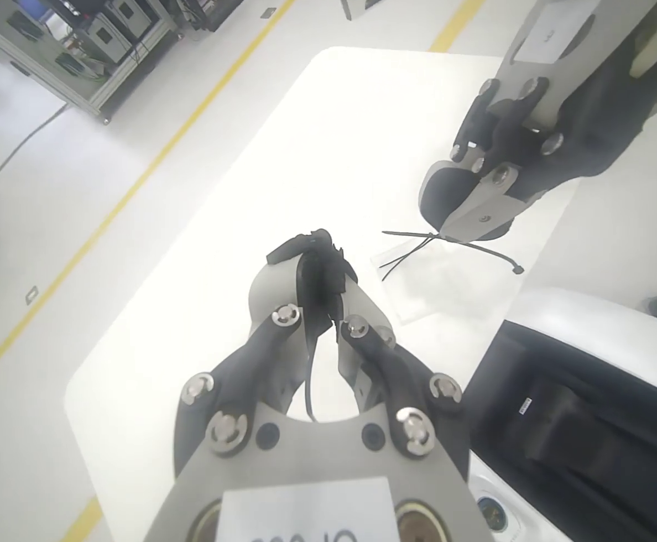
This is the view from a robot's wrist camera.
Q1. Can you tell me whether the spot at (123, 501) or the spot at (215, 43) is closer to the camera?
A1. the spot at (123, 501)

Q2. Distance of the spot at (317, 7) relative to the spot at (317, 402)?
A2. 2.61m

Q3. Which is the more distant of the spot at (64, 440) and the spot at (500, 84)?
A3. the spot at (64, 440)

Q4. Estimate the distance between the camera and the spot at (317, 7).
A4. 1.78m

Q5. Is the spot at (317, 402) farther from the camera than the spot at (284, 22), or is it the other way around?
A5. the spot at (284, 22)

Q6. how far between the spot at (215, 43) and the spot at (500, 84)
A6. 2.94m

